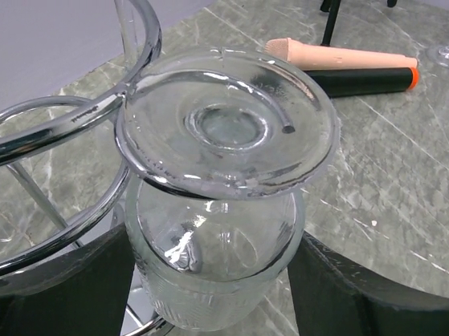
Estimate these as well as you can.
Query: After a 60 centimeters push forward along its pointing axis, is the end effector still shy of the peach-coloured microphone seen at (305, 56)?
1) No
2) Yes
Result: 1)
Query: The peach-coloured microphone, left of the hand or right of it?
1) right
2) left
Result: 1)
